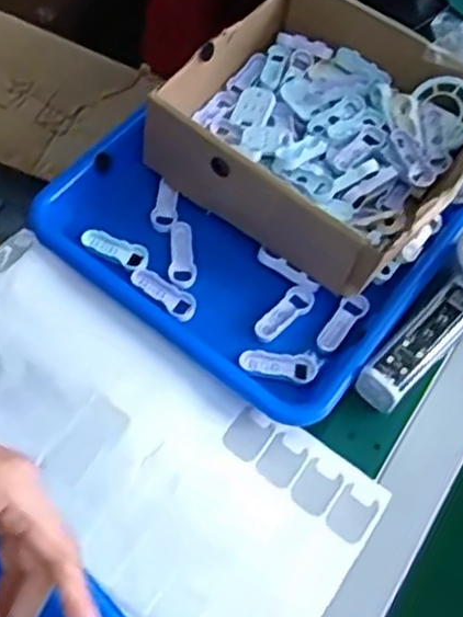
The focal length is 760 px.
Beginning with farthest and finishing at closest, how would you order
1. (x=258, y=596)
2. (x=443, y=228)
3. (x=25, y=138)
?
1. (x=25, y=138)
2. (x=443, y=228)
3. (x=258, y=596)

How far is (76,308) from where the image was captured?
528 mm

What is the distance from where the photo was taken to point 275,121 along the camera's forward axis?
1.999ft

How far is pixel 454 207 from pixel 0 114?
0.598 meters

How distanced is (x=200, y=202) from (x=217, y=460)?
0.634 ft

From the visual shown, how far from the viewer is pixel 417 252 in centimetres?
56.8

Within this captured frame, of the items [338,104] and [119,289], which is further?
[338,104]

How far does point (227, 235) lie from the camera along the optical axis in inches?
22.34

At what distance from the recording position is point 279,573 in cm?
46.8

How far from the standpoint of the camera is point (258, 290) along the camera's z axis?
1.797 feet

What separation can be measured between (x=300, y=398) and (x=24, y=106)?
0.615 metres

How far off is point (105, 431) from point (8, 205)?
2.166 ft

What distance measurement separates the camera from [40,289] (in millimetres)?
528

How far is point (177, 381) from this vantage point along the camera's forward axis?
511mm

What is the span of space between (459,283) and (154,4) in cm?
109.9

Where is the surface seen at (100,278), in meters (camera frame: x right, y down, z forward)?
(-0.091, -0.021, 0.524)

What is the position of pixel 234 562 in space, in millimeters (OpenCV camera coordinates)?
(1, 152, 468)

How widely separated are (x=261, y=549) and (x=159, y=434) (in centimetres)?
9.2

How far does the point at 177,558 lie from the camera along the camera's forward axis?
0.464 m

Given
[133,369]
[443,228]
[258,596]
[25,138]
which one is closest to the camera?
[258,596]

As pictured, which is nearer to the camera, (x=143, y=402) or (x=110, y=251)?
(x=143, y=402)

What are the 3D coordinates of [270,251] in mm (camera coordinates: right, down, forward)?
(28, -42, 553)
